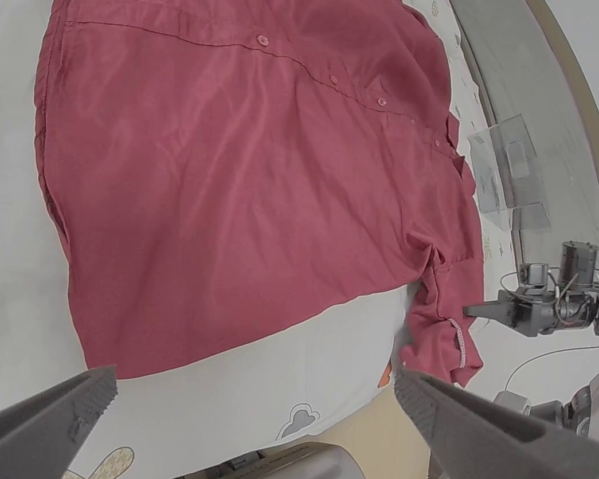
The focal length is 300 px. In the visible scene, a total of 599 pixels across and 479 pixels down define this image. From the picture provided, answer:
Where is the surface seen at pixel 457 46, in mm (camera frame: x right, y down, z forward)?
(472, -540, 716)

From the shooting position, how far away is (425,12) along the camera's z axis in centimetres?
61.6

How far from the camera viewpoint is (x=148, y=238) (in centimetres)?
15.5

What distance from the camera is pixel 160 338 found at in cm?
14.6

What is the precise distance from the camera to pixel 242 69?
0.705ft

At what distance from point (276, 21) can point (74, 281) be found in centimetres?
29.7

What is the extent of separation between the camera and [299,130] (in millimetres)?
248

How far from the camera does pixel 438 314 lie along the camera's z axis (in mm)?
337

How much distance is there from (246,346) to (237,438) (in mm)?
72

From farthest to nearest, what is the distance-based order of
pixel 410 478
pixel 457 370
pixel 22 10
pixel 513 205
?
pixel 410 478 > pixel 513 205 > pixel 457 370 > pixel 22 10

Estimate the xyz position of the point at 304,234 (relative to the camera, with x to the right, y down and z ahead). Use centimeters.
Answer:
(0.4, -0.4, 23.4)

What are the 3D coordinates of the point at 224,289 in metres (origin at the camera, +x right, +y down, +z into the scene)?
(-0.045, 0.031, 0.177)

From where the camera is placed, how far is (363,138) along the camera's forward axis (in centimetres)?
32.6

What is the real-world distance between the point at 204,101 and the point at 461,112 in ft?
2.575

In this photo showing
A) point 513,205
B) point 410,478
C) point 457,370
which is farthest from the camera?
point 410,478

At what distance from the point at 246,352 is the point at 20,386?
14.5cm

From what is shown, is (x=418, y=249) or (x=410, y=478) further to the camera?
(x=410, y=478)

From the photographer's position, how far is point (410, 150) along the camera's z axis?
0.397 meters

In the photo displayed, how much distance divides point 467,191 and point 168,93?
0.507 m

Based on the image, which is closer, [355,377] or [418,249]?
[355,377]

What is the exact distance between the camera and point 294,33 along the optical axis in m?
0.281

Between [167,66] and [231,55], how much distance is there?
58 millimetres

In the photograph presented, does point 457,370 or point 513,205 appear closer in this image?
point 457,370
